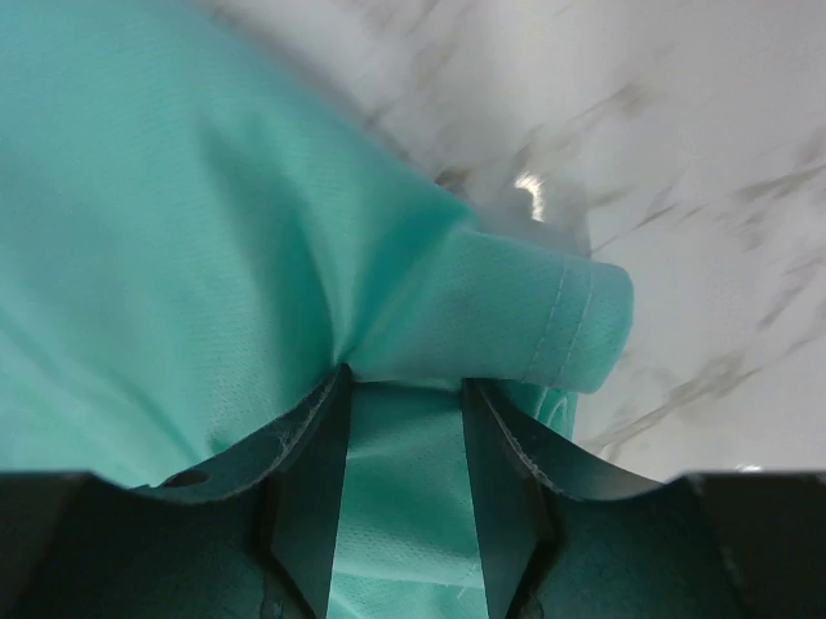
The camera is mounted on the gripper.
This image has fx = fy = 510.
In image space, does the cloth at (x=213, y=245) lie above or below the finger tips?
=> Above
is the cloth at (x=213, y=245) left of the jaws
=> Yes
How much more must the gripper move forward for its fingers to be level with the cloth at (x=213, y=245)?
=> 1in
